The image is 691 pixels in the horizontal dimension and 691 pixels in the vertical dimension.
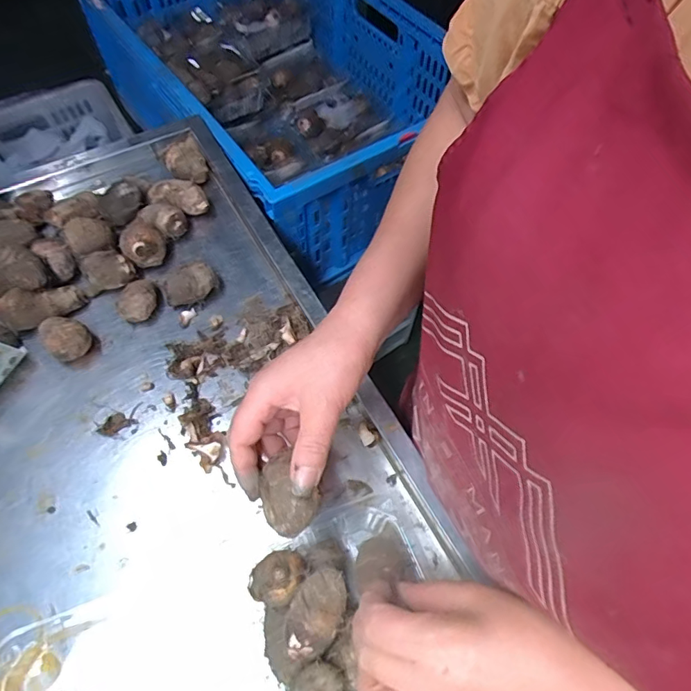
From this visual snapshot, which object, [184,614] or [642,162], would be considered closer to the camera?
[642,162]

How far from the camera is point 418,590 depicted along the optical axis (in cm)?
29.3

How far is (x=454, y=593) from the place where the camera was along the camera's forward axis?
0.278 metres

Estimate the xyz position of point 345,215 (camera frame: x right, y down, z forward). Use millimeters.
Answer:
(0, -169, 618)

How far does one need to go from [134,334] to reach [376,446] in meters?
0.249

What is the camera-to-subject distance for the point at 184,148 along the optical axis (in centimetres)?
50.1

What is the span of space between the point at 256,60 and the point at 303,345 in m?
0.701

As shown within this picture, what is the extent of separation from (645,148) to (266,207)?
43.9 centimetres

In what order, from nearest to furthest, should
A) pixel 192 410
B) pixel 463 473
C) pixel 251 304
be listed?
pixel 463 473, pixel 192 410, pixel 251 304

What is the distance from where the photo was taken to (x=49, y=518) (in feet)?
1.217

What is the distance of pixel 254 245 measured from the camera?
496 mm

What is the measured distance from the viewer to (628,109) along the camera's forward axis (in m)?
0.145

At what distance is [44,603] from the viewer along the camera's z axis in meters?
0.346

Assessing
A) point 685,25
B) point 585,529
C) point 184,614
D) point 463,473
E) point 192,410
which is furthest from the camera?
point 192,410

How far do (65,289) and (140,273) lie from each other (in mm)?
67

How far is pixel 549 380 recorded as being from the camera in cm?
16.6

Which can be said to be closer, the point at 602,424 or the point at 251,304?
the point at 602,424

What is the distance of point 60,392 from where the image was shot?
419 mm

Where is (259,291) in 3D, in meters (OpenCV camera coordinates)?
(-0.085, -0.053, 0.472)

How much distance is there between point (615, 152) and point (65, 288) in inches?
17.65

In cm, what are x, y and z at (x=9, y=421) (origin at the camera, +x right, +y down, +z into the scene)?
(-28.9, 6.5, 40.9)

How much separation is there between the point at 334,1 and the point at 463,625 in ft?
2.938
